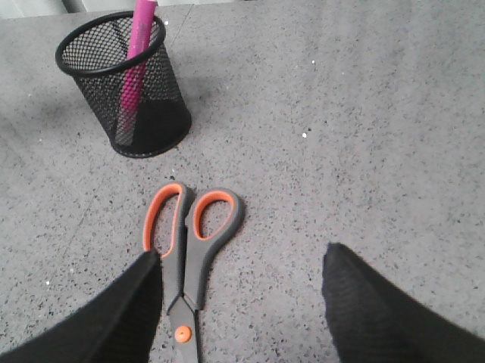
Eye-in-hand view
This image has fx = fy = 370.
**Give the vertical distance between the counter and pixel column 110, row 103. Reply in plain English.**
Its height is 0.06 m.

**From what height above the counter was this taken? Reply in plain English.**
The camera is at 0.23 m.

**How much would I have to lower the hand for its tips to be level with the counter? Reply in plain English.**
The drop is 0.13 m.

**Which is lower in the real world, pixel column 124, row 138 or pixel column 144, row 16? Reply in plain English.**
It's pixel column 124, row 138.

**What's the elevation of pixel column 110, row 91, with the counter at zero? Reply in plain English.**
Its height is 0.07 m.

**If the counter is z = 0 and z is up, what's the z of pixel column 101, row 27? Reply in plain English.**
Its height is 0.09 m.

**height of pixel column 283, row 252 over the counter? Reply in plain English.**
It's 0.00 m up.

